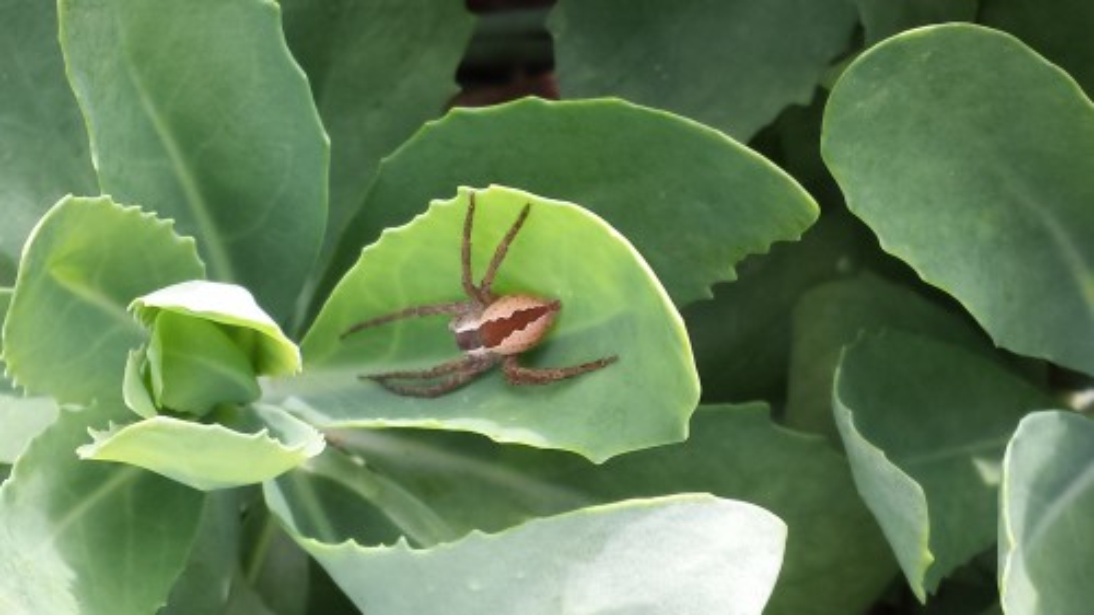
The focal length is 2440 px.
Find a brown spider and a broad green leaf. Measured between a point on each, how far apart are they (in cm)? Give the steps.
Brown spider: pixel (482, 331), depth: about 27.0 cm
Broad green leaf: pixel (600, 173), depth: about 28.7 cm
Gap across the image: about 2.3 cm
Depth gap = 28.7 - 27.0 = 1.7 cm
Distance = sqrt(gap across the image^2 + depth gap^2) = sqrt(2.3^2 + 1.7^2) = 2.9 cm
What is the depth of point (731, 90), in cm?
32.0
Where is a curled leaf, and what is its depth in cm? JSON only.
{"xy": [211, 447], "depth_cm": 25.2}
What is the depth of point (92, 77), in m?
0.272
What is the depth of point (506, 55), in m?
0.378
